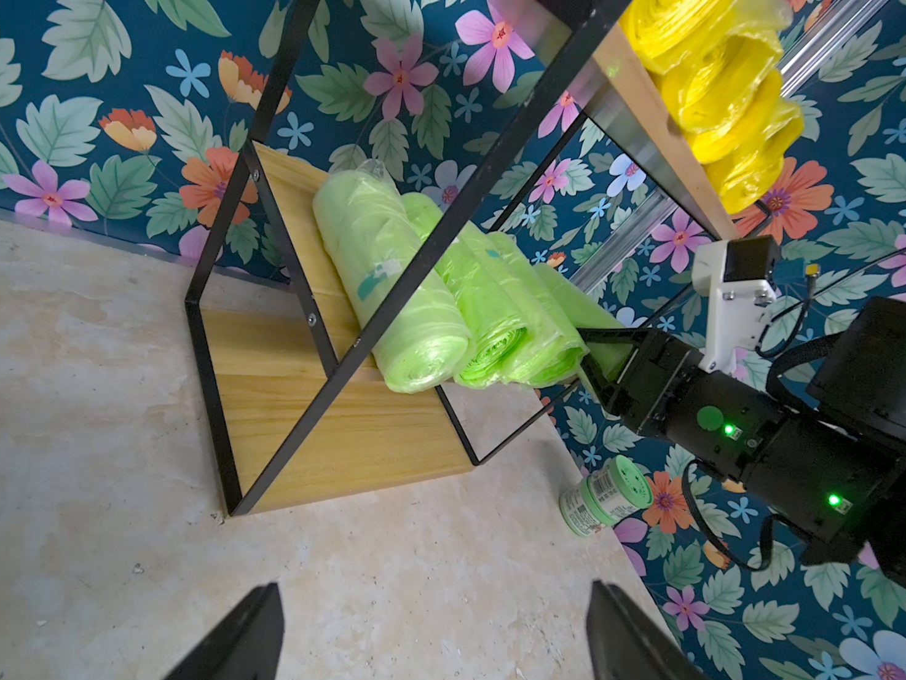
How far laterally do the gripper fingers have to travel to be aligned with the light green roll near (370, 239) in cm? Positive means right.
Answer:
-4.1
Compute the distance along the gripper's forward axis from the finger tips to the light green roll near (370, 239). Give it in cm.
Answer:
18.0
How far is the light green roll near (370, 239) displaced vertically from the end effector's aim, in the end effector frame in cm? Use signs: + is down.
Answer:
-4.5
